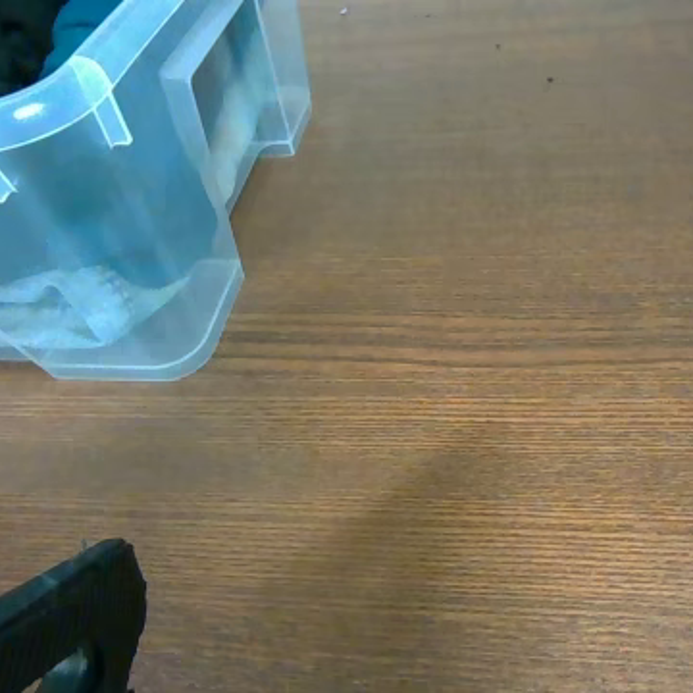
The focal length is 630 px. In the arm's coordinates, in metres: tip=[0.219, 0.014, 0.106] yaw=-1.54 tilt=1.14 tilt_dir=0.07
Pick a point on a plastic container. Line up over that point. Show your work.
Plastic container: pixel (29, 233)
Where the gripper would land: below the image
Gap right in the image ≈ -0.139 m
Gap up in the image ≈ 0.124 m
Image right, in the arm's axes = (cos(yaw), sin(yaw)) = (cos(-1.54), sin(-1.54)) = (0.031, -1.000)
Image up, in the arm's axes = (-sin(yaw), cos(yaw)) = (1.000, 0.031)
Move = gap right × image right + gap up × image up = -0.139 × (0.031, -1.000) + 0.124 × (1.000, 0.031) = (0.120, 0.143) m
Target = tip + move = (0.219, 0.014) + (0.120, 0.143) = (0.339, 0.157) m
Length of the move = √(0.120² + 0.143²) = 0.187 m
Lined up already (within 0.02 m)? 0.187 ≥ 0.02, so no
